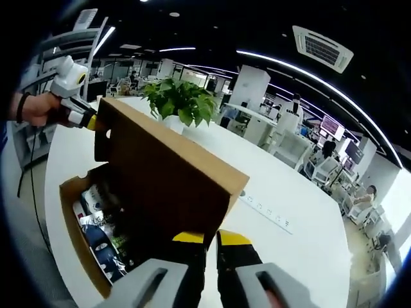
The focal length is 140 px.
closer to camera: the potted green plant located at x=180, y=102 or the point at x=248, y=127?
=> potted green plant located at x=180, y=102
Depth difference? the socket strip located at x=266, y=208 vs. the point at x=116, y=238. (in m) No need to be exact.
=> 0.28
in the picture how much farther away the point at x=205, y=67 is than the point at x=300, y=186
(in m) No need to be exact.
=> 4.48
